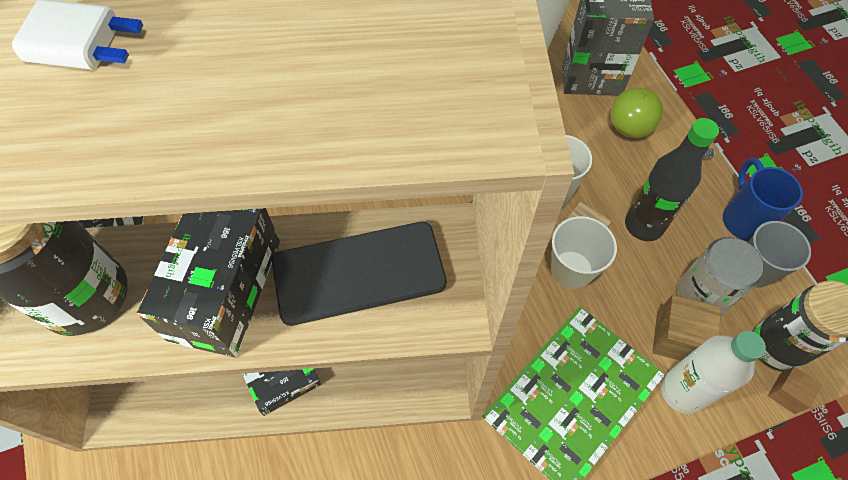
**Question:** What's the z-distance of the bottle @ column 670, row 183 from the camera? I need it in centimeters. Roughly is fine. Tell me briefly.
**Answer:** Looks like 81 centimeters.

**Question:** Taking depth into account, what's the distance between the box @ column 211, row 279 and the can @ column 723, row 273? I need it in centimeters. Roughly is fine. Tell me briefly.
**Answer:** Looks like 61 centimeters.

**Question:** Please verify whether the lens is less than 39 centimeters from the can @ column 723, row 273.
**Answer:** No

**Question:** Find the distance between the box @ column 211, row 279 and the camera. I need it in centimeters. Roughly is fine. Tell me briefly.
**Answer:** Depth: 51 centimeters.

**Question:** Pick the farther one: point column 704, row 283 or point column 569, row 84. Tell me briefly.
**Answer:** I'd go with point column 569, row 84.

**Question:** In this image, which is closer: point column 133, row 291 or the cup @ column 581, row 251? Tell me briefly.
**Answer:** That's point column 133, row 291.

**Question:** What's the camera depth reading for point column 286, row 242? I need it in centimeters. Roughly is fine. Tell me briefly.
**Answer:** About 61 centimeters from the camera.

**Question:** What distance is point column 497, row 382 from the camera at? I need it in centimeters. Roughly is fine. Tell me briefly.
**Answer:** Roughly 84 centimeters.

